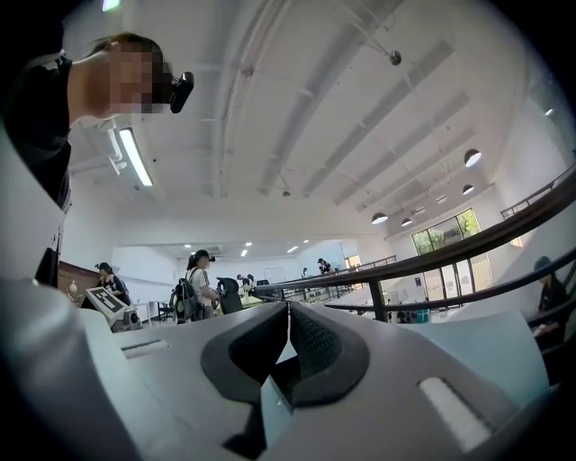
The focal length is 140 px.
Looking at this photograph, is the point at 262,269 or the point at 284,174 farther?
the point at 262,269

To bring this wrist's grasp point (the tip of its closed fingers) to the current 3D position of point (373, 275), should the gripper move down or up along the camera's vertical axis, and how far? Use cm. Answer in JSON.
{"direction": "down", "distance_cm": 18.2}

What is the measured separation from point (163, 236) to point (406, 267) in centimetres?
418.2

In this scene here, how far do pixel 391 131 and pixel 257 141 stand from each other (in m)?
3.307

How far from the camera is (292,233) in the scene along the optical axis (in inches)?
159.52

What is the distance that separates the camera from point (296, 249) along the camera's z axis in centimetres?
528.9

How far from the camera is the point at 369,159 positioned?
341.0cm

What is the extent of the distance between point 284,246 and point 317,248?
137.1cm

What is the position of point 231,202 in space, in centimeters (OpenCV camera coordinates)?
(-155.2, -88.6, 357.0)

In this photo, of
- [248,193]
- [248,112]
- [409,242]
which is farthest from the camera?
[409,242]

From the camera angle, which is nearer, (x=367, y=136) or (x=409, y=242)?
(x=367, y=136)

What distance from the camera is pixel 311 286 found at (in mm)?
1227

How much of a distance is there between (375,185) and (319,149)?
274.5 centimetres

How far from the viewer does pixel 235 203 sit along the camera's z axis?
3610mm

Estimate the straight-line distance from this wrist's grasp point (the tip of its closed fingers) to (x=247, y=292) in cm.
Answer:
297.5

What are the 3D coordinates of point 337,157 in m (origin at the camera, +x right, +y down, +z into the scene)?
(1.344, -2.094, 3.295)

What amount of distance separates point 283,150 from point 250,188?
147.1cm

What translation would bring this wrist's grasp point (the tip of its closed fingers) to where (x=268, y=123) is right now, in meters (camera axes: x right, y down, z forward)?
(-0.346, -2.107, 2.008)

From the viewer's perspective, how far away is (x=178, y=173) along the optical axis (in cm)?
242.9

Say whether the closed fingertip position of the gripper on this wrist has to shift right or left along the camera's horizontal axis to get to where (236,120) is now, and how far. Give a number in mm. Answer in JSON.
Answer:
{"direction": "left", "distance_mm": 813}

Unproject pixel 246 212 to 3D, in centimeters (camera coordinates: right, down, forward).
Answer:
(-115.1, -58.5, 365.8)

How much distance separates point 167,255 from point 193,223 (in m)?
2.523

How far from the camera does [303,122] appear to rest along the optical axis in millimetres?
2132

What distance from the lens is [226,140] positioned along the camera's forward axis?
6.529ft

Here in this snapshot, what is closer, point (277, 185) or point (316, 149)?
point (316, 149)

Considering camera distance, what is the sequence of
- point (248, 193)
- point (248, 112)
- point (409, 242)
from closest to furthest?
point (248, 112) → point (248, 193) → point (409, 242)

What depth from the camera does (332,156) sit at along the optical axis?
10.870 feet
